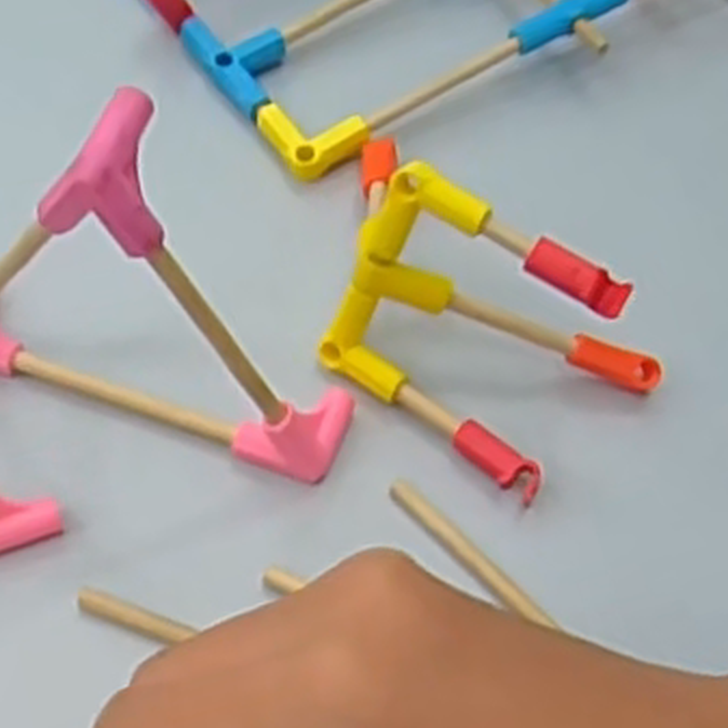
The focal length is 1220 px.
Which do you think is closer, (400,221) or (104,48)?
(400,221)

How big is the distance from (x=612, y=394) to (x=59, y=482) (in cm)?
15.0

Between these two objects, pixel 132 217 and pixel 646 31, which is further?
pixel 646 31

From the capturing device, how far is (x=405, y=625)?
0.706 feet

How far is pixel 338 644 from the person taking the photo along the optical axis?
211mm

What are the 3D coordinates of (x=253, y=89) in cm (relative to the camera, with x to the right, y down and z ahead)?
(-3.4, -8.4, 37.3)

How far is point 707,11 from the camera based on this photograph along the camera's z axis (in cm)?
42.1

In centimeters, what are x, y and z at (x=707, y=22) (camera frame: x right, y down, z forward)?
(11.7, -11.6, 41.8)

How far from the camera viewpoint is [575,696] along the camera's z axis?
221mm

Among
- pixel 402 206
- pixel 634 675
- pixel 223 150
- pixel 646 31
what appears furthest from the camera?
pixel 646 31

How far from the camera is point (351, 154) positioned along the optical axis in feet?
1.192

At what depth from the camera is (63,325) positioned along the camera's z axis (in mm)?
330

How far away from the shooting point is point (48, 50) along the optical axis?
395 mm

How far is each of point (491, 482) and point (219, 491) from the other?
0.070 m

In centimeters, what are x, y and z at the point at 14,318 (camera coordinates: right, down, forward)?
(-9.5, -1.2, 33.2)

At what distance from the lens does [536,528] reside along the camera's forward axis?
31.2 cm

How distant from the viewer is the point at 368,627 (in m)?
0.213

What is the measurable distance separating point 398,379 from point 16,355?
0.328ft

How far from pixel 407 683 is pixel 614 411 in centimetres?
14.8

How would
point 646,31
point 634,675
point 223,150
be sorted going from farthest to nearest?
point 646,31, point 223,150, point 634,675

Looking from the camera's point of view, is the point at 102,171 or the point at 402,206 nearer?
the point at 102,171

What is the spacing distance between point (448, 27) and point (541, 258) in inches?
5.66
